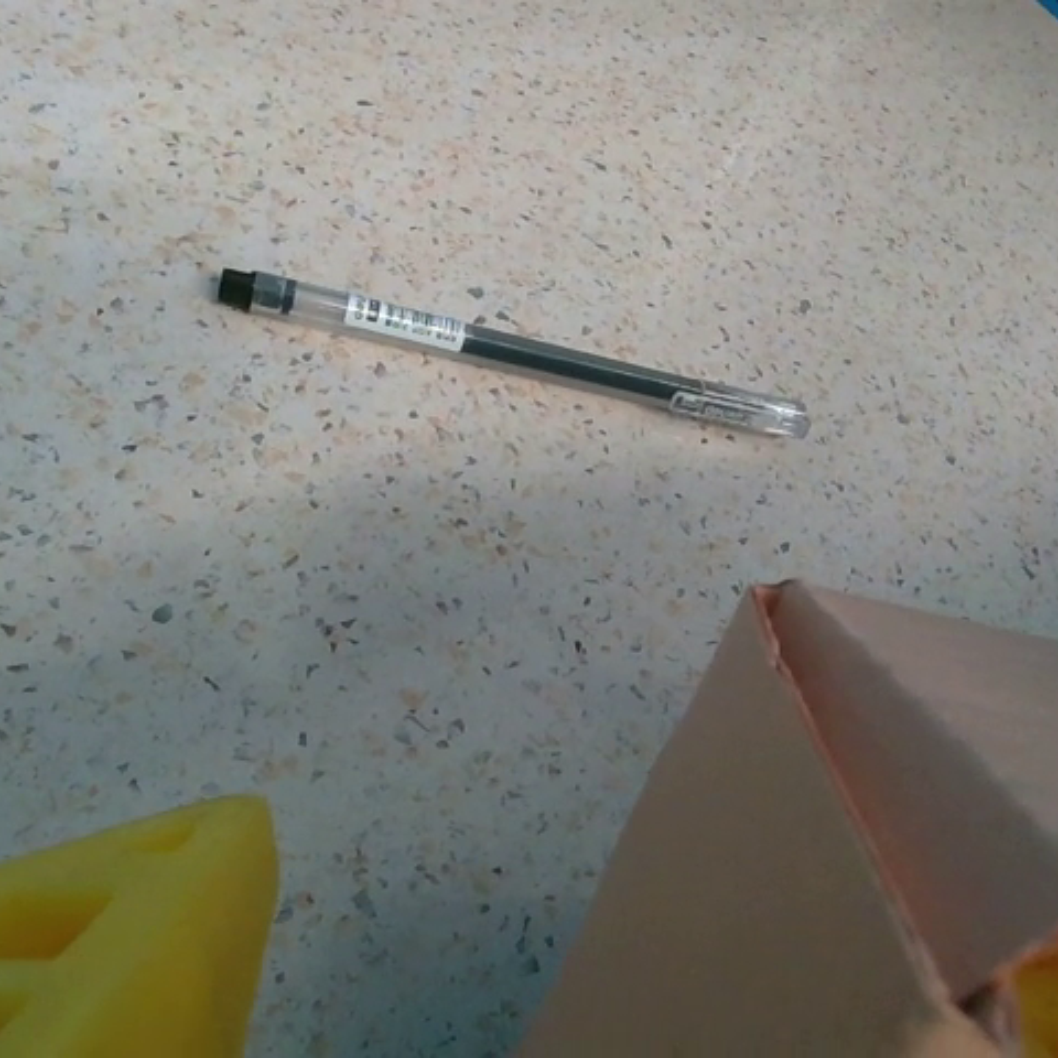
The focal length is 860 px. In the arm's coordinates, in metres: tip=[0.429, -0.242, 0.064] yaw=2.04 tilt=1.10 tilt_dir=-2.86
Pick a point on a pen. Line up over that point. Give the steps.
Pen: pixel (514, 353)
Where the gripper would land: (388, 919)
Offset right in the image ≈ 0.017 m
Offset up in the image ≈ 0.118 m
Image right, in the arm's axes = (cos(yaw), sin(yaw)) = (cos(2.04), sin(2.04)) = (-0.452, 0.892)
Image up, in the arm's axes = (-sin(yaw), cos(yaw)) = (-0.892, -0.452)
Move = offset right · image right + offset up · image up = 0.017 · (-0.452, 0.892) + 0.118 · (-0.892, -0.452) = (-0.113, -0.038) m
New position = tip + move = (0.429, -0.242) + (-0.113, -0.038) = (0.316, -0.280) m
Length of the move = √((-0.113)² + (-0.038)²) = 0.119 m
Lined up to begin with (within 0.02 m)? 0.119 ≥ 0.02, so no
